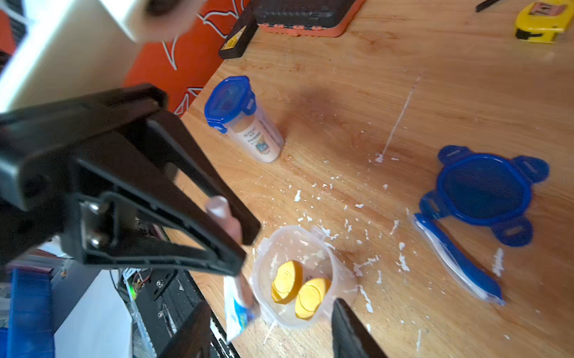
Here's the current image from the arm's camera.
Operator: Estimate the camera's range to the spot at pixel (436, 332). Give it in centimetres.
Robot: About 26.1 cm.
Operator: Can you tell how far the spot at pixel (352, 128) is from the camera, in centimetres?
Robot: Roughly 41.3 cm.
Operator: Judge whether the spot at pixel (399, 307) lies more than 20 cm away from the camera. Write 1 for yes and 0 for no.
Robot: 1
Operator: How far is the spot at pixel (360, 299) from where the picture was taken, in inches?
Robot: I'd estimate 11.9 in.
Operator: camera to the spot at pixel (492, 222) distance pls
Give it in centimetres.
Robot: Somewhere near 27.9 cm.
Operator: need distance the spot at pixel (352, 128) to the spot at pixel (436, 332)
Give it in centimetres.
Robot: It comes to 28.5 cm.
